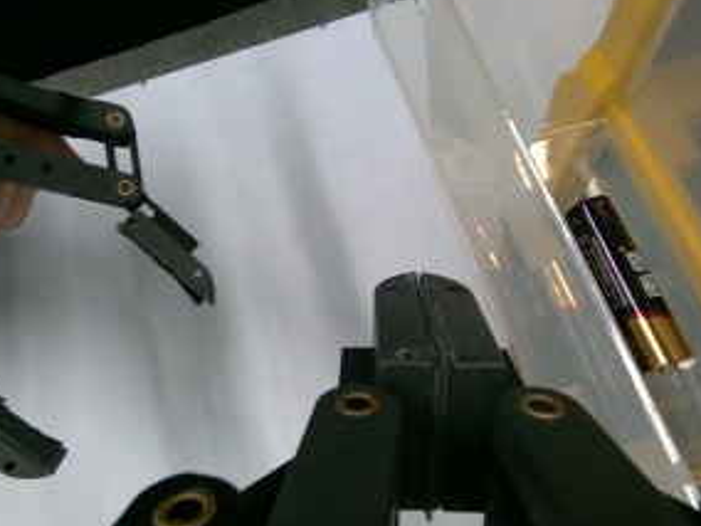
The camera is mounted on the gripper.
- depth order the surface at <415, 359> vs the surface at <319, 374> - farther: The surface at <319, 374>.
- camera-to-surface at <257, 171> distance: 12.7 inches.
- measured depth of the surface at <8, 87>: 6.6 inches.
